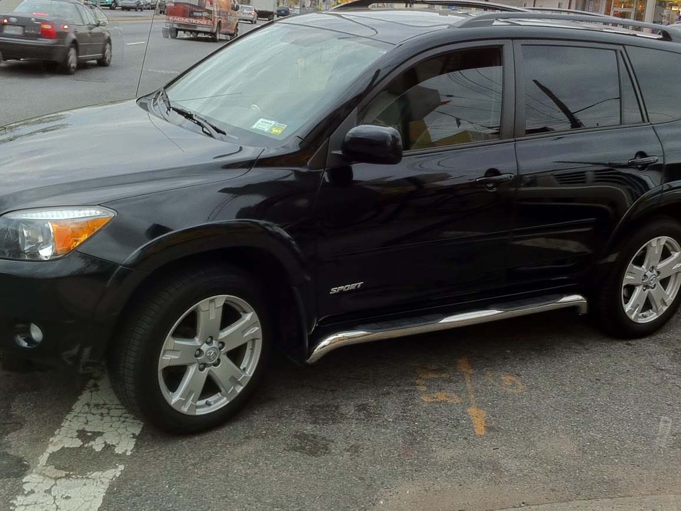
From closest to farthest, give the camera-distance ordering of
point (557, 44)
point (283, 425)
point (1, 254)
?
1. point (1, 254)
2. point (283, 425)
3. point (557, 44)

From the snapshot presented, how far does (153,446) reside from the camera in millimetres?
3748

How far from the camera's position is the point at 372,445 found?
3.89 metres

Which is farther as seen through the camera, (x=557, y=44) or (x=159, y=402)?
(x=557, y=44)

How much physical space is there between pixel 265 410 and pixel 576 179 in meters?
1.98

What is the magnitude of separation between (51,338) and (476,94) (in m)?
2.29

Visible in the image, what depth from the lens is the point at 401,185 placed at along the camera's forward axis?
13.4 ft

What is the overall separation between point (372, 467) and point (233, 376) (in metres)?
0.70

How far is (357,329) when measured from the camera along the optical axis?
4.13m

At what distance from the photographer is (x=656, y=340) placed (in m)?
5.43

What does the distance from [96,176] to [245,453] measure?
127 cm

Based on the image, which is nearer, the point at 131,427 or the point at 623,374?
the point at 131,427

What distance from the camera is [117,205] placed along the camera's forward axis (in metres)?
3.45

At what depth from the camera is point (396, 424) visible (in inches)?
161

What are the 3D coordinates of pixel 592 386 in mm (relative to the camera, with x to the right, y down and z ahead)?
(1293, 672, 4701)

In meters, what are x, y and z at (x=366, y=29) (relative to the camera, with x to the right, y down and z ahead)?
(0.13, -1.13, 4.58)

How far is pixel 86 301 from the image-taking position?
339 cm

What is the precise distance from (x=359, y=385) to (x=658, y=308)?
6.63 ft

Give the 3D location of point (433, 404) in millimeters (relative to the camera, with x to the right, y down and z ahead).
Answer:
(440, 704, 4332)

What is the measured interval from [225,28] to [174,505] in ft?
105

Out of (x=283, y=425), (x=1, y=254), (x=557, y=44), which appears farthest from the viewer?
(x=557, y=44)

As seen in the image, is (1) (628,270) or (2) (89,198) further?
(1) (628,270)

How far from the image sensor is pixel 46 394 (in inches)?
161
